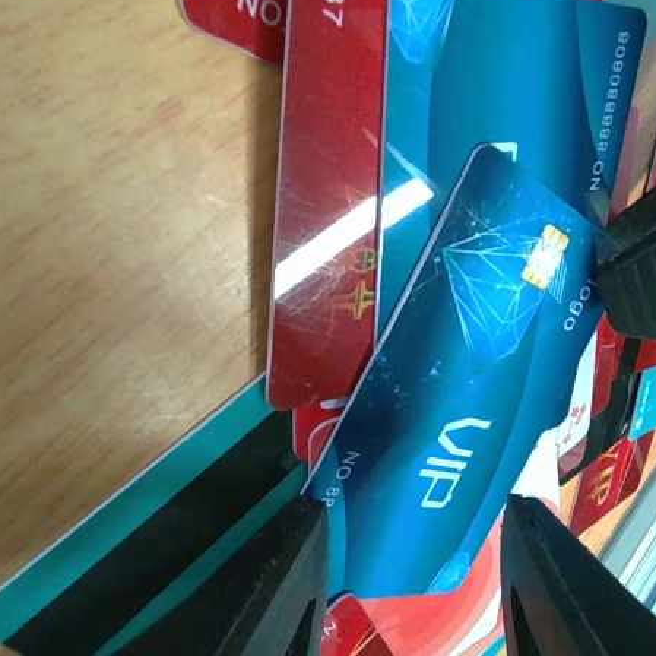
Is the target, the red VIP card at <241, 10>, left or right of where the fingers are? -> left
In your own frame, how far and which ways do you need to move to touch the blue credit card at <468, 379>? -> right 1.0 cm, then up 1.7 cm, then forward 1.9 cm
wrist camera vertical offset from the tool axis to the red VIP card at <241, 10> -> up 7.6 cm
